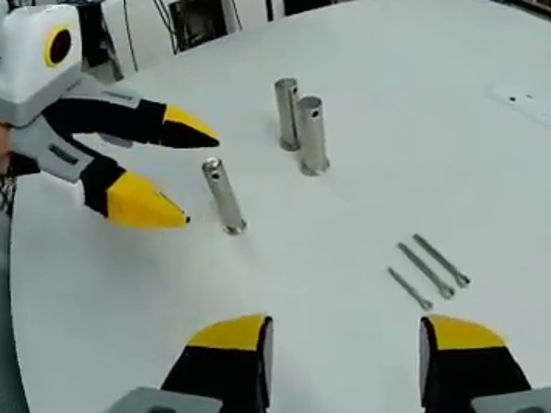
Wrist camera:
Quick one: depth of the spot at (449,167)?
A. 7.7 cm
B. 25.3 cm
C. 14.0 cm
B
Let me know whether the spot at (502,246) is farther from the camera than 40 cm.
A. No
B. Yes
A
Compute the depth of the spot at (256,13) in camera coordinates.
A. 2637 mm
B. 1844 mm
B
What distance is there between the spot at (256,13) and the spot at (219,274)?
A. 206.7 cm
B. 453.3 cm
A
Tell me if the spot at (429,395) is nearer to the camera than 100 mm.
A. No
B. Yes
B
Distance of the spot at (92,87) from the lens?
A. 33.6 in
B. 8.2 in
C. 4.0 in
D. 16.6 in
B
